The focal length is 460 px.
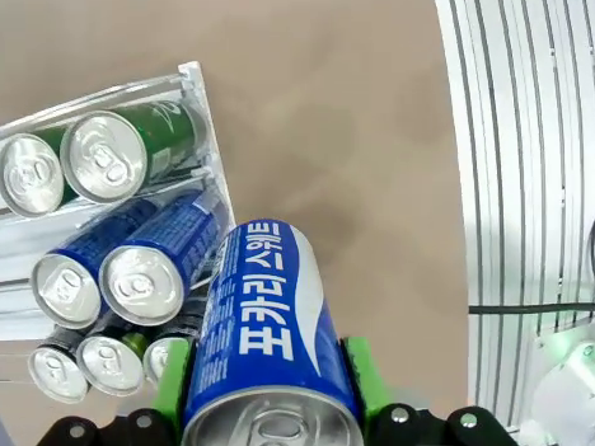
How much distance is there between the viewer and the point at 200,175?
1.186ft

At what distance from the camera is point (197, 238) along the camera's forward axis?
0.293m

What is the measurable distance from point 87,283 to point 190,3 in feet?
0.761

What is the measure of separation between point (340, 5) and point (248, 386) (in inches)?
12.24

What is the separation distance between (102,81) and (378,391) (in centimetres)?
34.5

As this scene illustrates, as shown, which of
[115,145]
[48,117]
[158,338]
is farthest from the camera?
[48,117]

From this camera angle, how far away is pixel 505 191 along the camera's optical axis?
50.2cm

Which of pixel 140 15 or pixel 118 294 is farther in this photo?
pixel 140 15

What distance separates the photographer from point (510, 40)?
449mm

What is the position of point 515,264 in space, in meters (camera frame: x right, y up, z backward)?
(0.275, -0.053, -0.530)

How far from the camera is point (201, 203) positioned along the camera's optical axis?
33.8 centimetres

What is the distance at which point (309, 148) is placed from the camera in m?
0.365

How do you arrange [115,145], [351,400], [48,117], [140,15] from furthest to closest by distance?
[48,117]
[140,15]
[115,145]
[351,400]

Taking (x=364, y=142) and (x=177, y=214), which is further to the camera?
(x=364, y=142)

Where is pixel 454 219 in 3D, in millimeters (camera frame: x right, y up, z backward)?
(135, 3, -378)

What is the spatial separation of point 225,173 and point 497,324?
1.330 feet

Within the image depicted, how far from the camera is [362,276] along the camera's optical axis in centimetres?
39.8

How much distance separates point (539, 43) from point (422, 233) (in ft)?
0.928

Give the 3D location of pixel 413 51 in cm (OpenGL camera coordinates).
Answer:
(9.4, 13.5, -33.8)

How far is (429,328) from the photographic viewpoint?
16.22 inches

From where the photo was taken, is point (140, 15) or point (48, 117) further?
point (48, 117)

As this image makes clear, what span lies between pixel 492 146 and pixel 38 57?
0.481m

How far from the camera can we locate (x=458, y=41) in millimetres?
454
